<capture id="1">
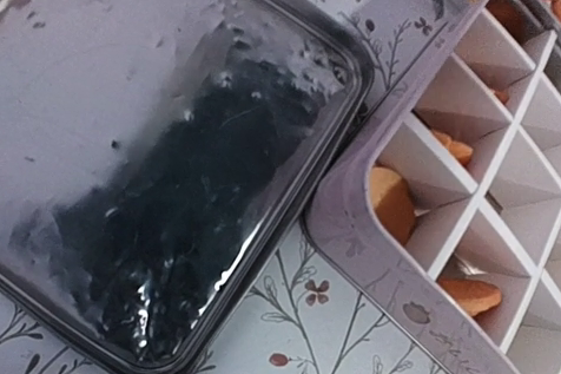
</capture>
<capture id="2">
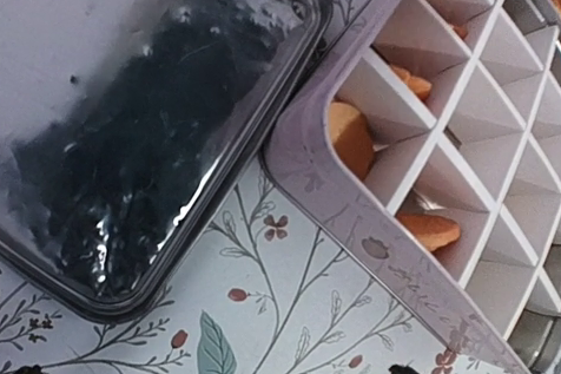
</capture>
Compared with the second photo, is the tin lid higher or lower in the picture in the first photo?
lower
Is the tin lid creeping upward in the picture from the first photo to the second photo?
yes
